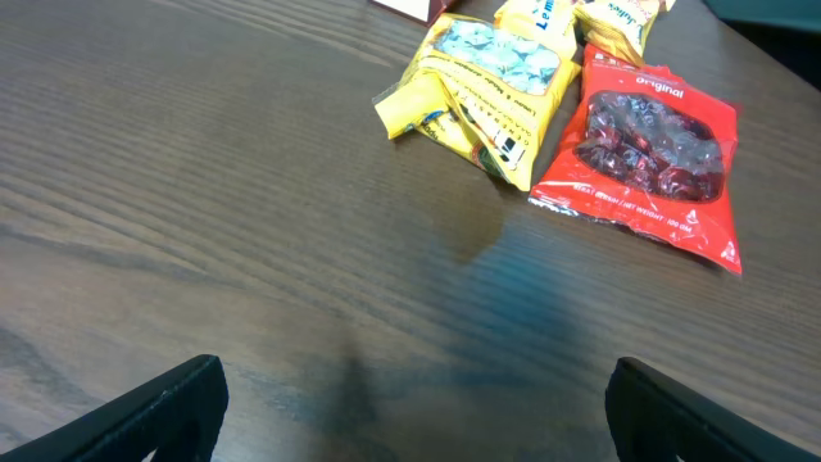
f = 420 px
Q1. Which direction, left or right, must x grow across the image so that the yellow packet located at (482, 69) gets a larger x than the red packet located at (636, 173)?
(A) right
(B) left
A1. B

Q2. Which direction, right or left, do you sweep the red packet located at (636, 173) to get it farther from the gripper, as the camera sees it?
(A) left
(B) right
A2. B

